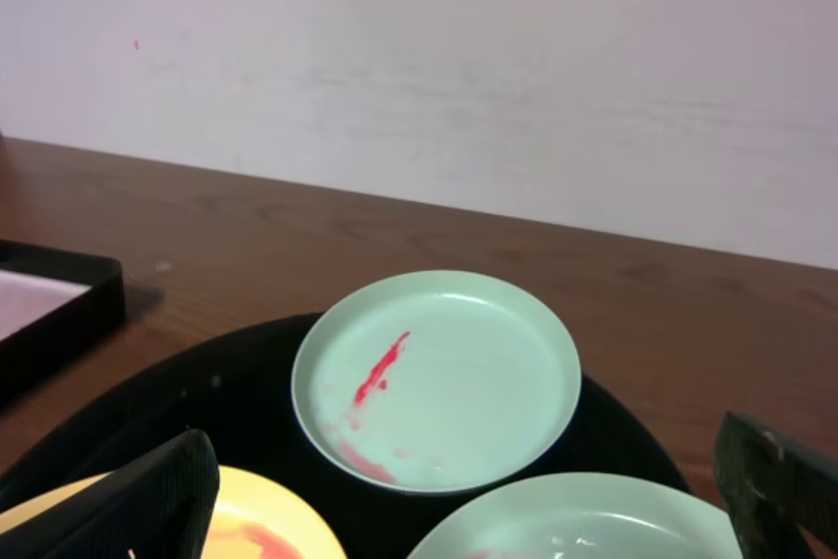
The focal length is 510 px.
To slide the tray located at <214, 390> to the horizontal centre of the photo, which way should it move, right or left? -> right
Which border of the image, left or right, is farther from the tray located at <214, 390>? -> right
